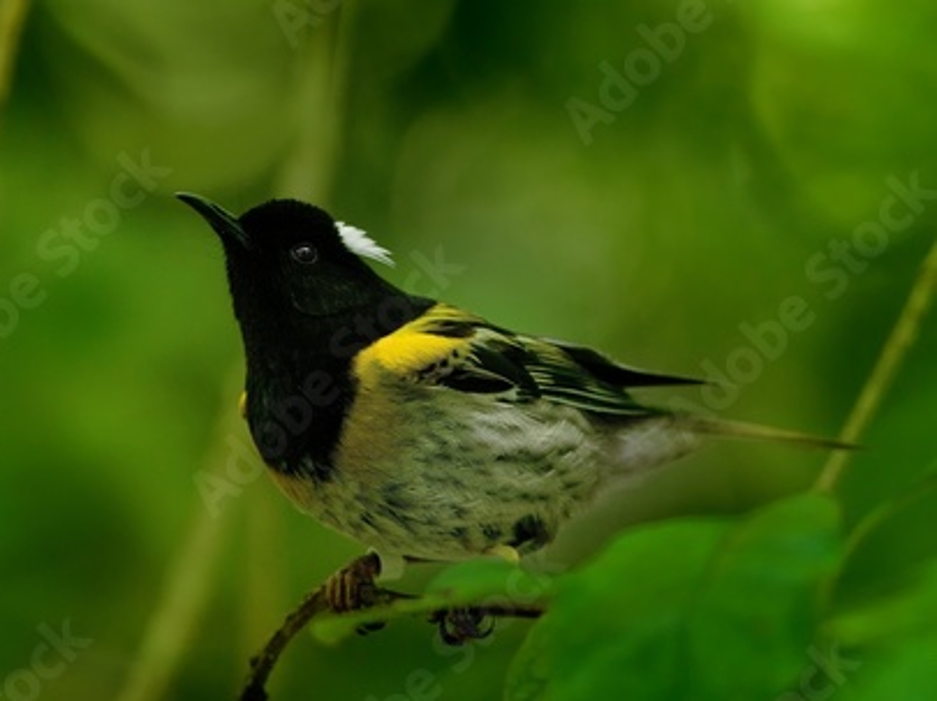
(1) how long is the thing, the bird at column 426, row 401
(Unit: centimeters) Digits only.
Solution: 16.8
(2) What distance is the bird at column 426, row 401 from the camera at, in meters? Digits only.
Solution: 0.507
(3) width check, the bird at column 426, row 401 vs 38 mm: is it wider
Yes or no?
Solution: yes
